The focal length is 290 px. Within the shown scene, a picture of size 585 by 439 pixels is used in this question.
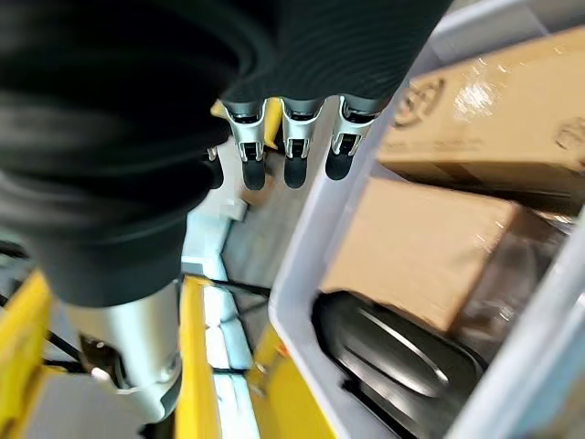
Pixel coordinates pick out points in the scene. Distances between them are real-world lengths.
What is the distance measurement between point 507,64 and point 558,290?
22.9 cm

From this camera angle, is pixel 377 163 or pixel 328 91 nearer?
pixel 328 91

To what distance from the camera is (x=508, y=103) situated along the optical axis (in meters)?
0.28

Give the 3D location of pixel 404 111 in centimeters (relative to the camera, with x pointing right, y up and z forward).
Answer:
(17.9, 17.4, 41.2)

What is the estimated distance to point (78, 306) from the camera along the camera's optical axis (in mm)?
68

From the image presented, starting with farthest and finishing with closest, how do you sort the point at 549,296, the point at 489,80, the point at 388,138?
the point at 388,138 → the point at 489,80 → the point at 549,296

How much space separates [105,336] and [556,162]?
333 millimetres

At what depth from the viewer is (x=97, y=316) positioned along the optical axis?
0.227 ft

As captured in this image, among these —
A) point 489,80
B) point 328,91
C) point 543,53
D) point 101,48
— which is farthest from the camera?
point 489,80

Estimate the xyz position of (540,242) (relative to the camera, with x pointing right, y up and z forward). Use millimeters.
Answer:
(258, -9, 284)

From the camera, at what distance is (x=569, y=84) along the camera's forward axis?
0.24 metres

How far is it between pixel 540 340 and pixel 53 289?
28.6 cm

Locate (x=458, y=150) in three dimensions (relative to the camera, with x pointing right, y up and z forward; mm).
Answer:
(203, 94, 327)

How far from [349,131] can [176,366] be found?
4.67 inches

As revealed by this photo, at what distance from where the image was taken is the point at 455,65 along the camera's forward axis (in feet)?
1.14

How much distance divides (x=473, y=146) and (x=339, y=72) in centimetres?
31.0

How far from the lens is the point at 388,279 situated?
406 mm

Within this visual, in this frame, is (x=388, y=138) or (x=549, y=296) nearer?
(x=549, y=296)

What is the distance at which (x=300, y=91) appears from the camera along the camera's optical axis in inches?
3.14

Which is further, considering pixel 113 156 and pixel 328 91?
pixel 328 91

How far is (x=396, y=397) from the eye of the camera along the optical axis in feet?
1.13

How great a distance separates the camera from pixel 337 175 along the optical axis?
0.17 meters
